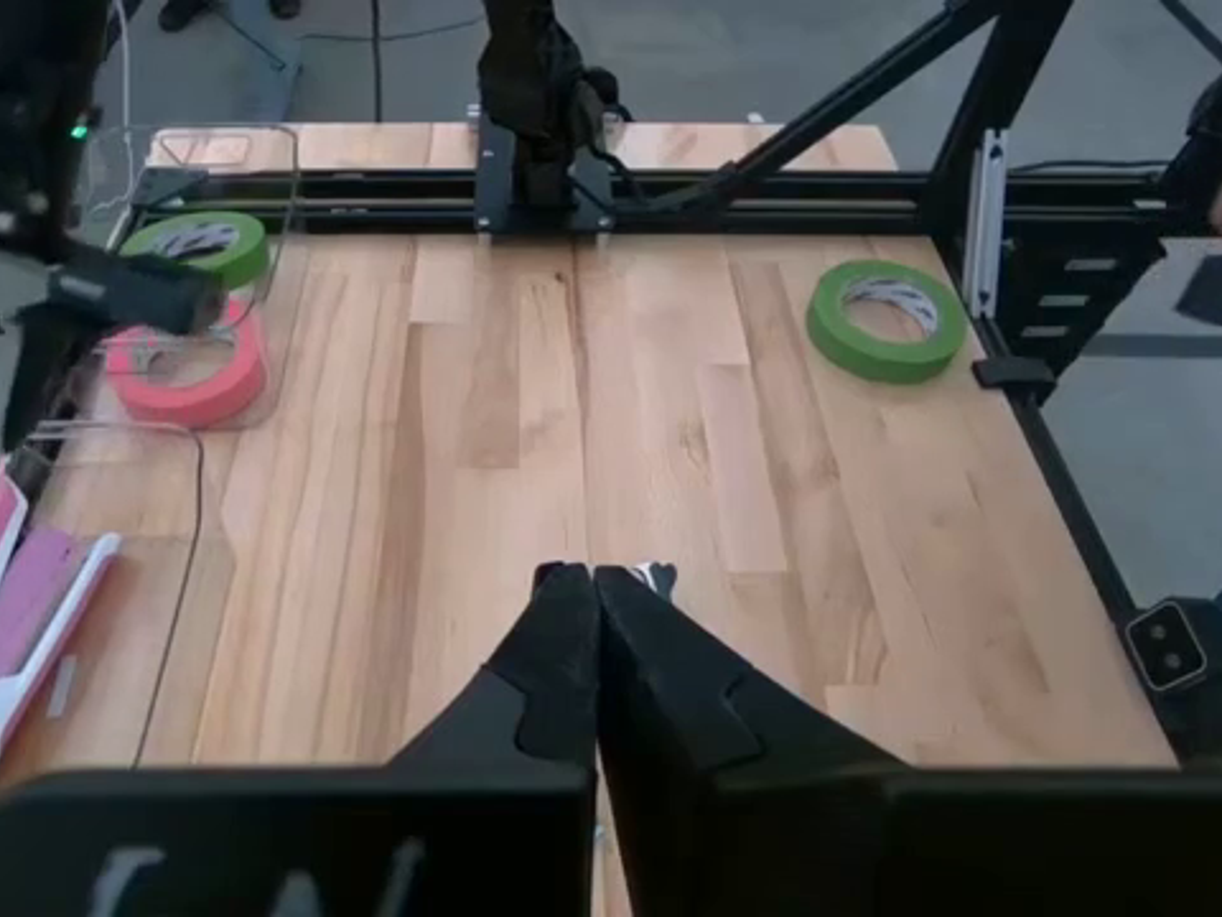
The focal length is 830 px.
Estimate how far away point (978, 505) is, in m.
0.58
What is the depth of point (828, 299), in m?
0.68
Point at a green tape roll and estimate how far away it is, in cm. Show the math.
Pixel: (884, 360)
Endpoints: (813, 297), (957, 346)
Apparent size = √((957 - 813)² + (346 - 297)²) = 152 px
Physical size ≈ 11.8 cm
Distance = focal length × physical size / apparent size = 830 × 11.8 / 152 = 64.4 cm
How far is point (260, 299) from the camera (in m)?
0.70
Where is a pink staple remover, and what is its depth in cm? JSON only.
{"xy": [1, 620], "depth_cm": 47.4}
